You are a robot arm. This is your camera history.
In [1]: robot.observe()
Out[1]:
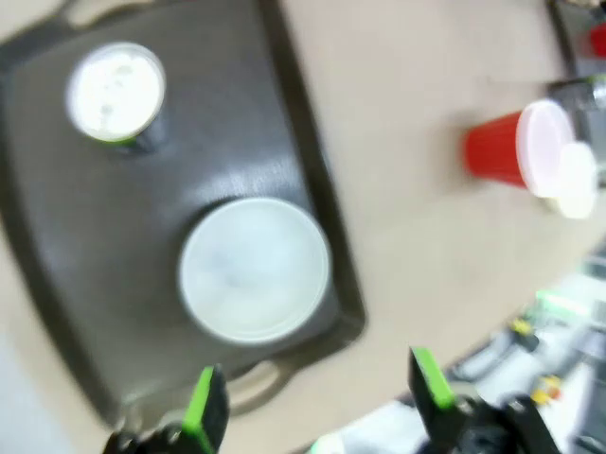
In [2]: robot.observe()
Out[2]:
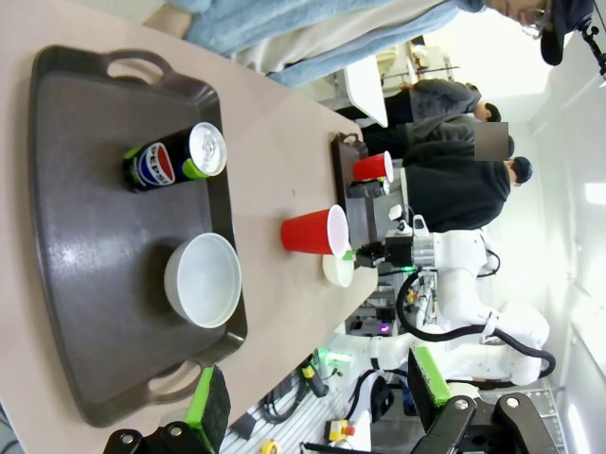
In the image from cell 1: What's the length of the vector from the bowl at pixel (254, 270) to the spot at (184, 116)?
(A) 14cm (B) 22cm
A
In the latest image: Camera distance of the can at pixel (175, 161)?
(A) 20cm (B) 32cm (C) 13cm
B
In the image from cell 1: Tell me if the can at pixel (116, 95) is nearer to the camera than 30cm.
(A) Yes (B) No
A
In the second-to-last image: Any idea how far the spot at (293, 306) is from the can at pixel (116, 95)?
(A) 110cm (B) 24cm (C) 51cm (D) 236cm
B
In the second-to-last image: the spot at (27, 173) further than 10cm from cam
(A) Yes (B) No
A
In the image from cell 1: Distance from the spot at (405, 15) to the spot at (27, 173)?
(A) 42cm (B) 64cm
A
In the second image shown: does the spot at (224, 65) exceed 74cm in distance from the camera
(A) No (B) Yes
A
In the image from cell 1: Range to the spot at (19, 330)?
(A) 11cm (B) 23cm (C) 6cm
B
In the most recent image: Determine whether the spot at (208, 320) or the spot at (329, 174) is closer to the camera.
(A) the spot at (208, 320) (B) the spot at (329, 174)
A
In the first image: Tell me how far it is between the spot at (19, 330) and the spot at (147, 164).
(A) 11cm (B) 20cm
B
